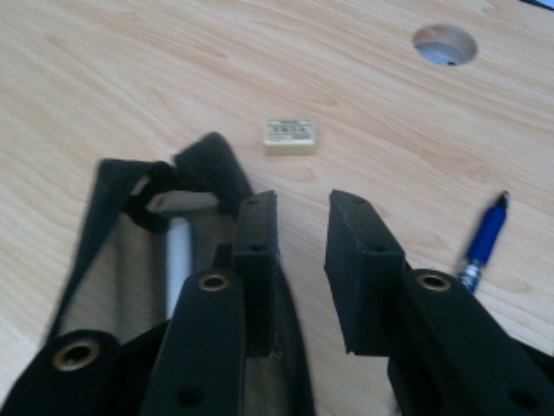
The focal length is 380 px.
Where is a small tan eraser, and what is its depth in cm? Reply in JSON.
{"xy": [288, 132], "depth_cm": 24.1}
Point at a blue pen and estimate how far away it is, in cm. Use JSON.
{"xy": [490, 227], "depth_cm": 21.0}
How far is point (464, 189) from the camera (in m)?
0.232
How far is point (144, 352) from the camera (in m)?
0.068
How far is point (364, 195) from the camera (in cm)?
23.3
